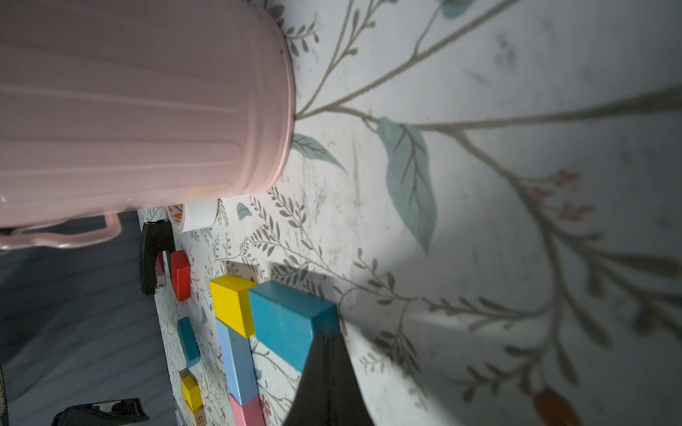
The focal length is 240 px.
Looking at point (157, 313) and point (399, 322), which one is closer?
point (399, 322)

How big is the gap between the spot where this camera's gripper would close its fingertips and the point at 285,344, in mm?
32

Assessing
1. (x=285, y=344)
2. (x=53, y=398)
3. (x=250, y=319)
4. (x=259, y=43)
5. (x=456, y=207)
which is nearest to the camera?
(x=456, y=207)

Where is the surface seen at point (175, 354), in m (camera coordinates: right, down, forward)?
(-0.356, 0.312, 0.549)

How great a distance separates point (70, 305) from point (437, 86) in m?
0.948

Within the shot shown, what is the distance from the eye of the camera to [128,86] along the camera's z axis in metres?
0.069

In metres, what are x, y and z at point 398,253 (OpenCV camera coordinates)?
(0.023, 0.014, 0.079)

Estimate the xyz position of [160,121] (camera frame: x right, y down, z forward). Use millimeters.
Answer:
(-54, -26, 76)

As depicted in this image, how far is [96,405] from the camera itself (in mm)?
254

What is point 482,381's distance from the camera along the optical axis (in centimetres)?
6.6

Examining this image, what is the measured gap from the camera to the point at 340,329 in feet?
0.350

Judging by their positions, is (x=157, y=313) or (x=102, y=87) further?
(x=157, y=313)

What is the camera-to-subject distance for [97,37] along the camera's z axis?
0.063 m

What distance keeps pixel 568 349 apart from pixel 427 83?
0.066 metres

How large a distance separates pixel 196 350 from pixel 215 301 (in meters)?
0.220

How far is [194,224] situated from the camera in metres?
0.199

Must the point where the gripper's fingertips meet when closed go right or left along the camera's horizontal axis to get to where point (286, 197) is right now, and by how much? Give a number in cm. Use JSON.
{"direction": "left", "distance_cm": 2.3}

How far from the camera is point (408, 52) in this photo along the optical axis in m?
0.067

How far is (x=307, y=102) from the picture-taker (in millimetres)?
100

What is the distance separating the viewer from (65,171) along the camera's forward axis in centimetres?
6.8

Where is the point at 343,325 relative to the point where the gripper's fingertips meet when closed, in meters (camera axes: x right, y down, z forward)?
(0.005, -0.003, 0.010)

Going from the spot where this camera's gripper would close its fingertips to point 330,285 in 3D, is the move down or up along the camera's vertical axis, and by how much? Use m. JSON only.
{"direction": "up", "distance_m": 0.018}

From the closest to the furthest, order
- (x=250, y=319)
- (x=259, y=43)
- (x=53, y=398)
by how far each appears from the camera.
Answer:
(x=259, y=43), (x=250, y=319), (x=53, y=398)

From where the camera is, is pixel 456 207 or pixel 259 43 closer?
pixel 456 207

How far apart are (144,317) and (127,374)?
0.477 ft

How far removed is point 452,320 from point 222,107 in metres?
0.100

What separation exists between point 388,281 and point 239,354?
15.9cm
